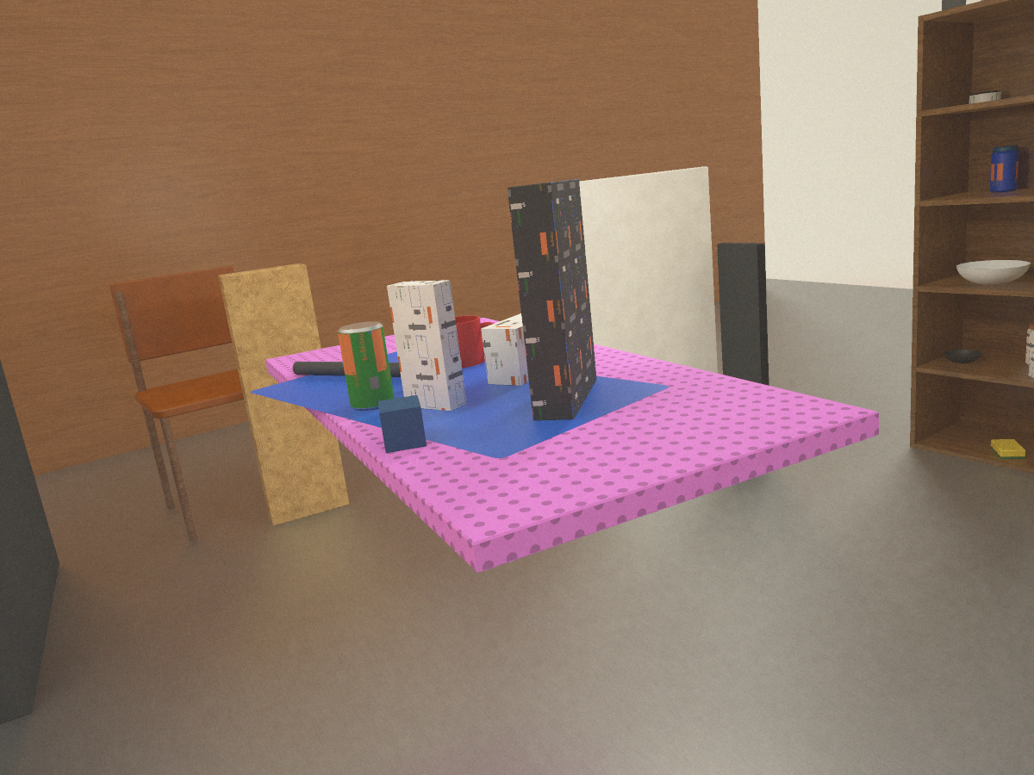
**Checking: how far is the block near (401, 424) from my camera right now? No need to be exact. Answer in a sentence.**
The camera's distance to the block near (401, 424) comes out to 0.9 m.

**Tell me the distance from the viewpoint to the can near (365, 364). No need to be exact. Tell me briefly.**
The can near (365, 364) is at a depth of 1.1 m.

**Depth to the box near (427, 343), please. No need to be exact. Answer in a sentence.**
In camera coordinates, the box near (427, 343) has a depth of 1.1 m.

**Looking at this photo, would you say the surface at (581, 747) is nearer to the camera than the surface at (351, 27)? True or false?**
True

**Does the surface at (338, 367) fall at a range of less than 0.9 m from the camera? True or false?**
False

